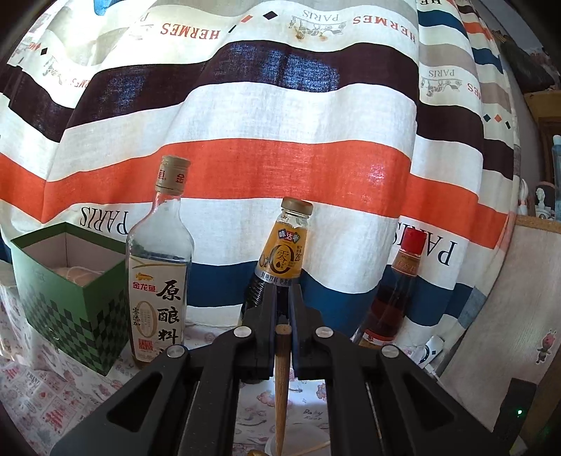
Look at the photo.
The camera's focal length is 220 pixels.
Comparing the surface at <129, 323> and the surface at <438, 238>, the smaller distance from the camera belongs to the surface at <129, 323>.
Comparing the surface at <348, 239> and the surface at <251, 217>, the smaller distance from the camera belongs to the surface at <348, 239>.
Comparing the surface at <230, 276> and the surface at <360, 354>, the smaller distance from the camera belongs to the surface at <360, 354>.
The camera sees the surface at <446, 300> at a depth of 0.24 meters.
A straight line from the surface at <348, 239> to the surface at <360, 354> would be 0.13 meters long.
